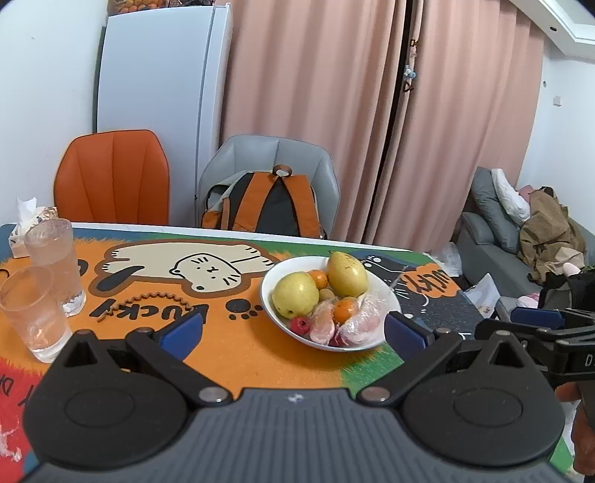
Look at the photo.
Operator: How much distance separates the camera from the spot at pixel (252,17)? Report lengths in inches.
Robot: 43.6 in
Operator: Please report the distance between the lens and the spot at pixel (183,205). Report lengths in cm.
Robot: 111.8 cm
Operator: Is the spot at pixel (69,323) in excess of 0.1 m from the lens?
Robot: Yep
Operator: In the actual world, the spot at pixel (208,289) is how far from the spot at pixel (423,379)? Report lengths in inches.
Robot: 15.3 in
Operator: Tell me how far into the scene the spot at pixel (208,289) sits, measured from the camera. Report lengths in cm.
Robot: 41.5 cm
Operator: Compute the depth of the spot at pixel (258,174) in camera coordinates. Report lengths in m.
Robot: 0.870 m
